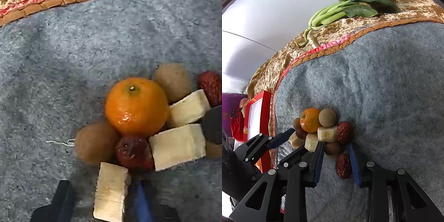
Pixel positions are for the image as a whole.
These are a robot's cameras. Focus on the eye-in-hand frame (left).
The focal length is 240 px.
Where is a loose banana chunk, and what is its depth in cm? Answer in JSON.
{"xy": [111, 198], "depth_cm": 10.6}
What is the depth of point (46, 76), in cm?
14.2
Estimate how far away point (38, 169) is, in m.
0.126
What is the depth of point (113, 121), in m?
0.122
